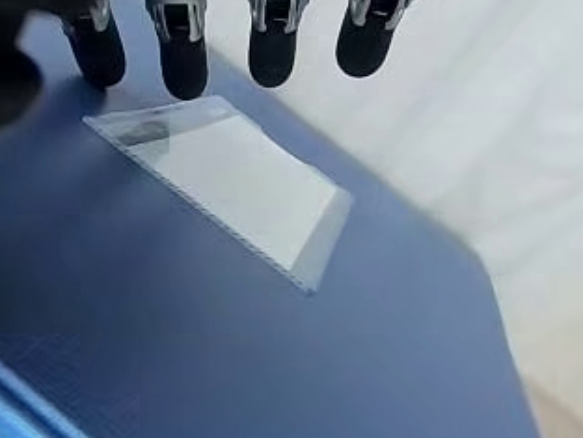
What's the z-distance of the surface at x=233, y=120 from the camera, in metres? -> ~0.210 metres
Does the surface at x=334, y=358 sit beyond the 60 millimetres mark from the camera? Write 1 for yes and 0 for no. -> 1
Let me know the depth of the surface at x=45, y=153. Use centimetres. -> ~11.6 centimetres
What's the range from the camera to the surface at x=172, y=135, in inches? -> ~7.0 inches
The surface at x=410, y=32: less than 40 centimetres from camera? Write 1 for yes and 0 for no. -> 1
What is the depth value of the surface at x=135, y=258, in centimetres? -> ~11.5 centimetres
